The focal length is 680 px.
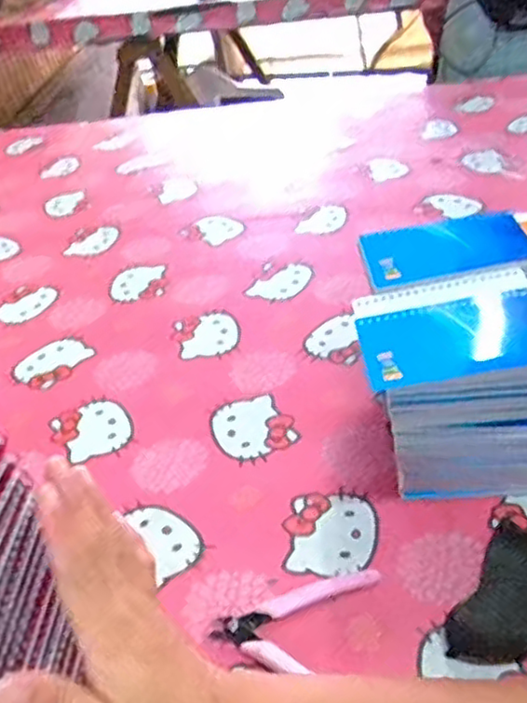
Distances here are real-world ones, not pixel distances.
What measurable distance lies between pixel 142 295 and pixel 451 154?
558 mm

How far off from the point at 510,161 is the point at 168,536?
30.42 inches

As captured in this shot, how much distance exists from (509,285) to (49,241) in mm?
685

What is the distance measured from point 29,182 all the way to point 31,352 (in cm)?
48.5

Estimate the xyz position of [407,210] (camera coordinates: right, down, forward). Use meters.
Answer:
(0.192, -0.187, 0.909)

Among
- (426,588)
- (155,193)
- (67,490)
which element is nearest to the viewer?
(67,490)

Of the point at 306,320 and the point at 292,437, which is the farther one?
the point at 306,320

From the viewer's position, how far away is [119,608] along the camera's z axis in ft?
1.05

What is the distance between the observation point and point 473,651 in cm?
43.8

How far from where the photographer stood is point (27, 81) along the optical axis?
2.57 m

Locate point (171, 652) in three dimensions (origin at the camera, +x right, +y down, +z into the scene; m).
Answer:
(-0.045, 0.148, 0.330)

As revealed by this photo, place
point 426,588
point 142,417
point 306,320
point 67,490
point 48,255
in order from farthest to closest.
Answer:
1. point 48,255
2. point 306,320
3. point 142,417
4. point 426,588
5. point 67,490

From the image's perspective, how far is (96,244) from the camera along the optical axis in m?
0.96

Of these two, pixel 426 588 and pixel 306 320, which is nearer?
pixel 426 588

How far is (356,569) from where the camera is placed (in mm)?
499

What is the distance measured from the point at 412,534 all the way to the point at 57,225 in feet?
2.40

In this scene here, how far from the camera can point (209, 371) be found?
2.318ft

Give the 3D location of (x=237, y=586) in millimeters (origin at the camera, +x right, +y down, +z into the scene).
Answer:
(-19, 177, 507)

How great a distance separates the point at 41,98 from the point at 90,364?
2207 millimetres

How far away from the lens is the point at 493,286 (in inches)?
20.34

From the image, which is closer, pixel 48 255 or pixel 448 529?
pixel 448 529

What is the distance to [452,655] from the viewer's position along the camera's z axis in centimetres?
43.8

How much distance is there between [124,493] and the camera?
0.59 meters
